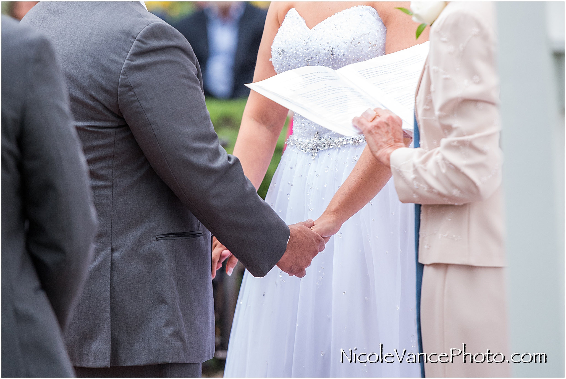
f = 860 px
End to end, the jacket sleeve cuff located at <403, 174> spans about 0.13 m.
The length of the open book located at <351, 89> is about 0.46 m.
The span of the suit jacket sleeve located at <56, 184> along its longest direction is 0.58 m.
